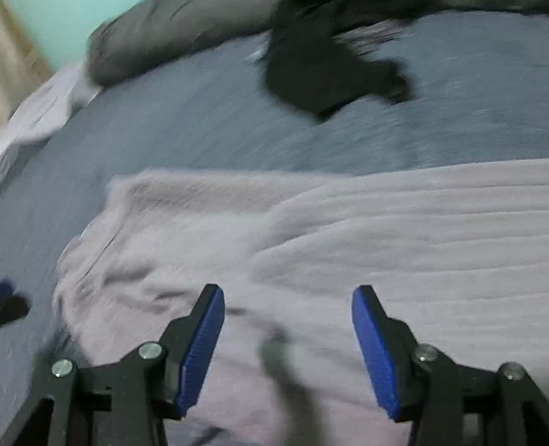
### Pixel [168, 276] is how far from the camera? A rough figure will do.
~204 millimetres.

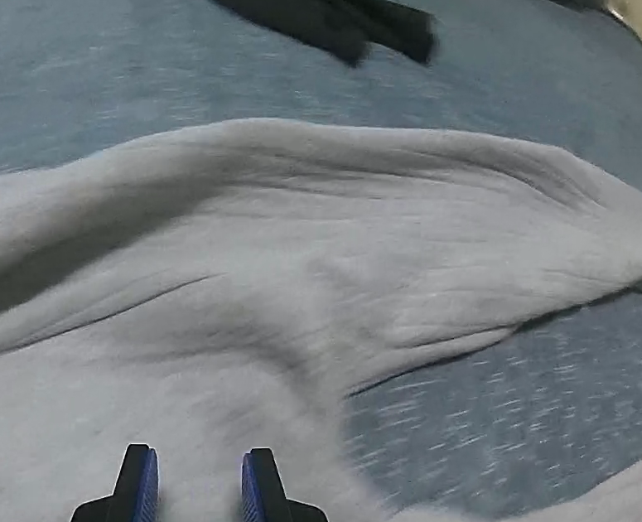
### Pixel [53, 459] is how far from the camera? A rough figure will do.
~147 millimetres.

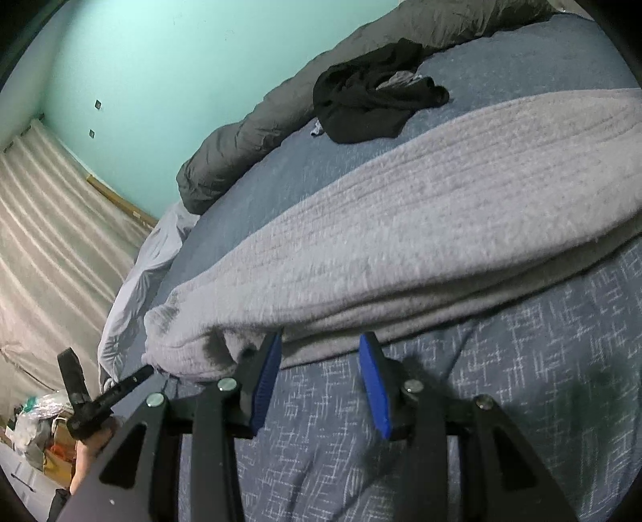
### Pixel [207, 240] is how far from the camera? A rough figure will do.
~692 millimetres.

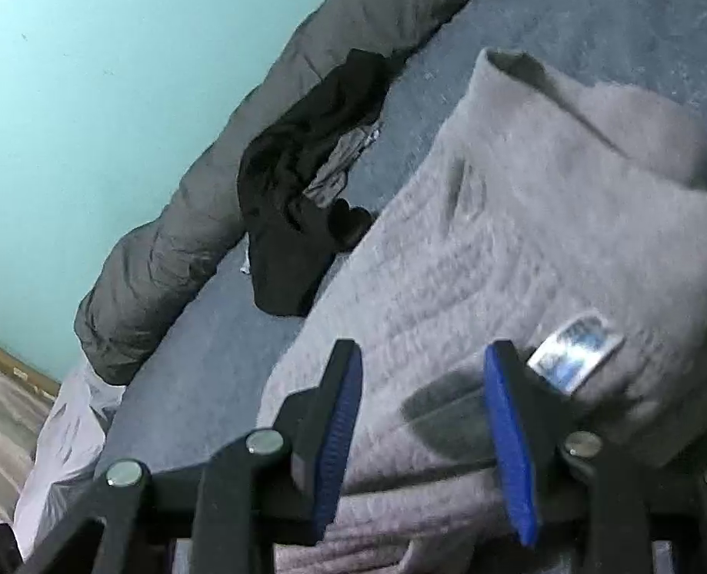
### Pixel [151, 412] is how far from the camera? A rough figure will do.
~884 millimetres.

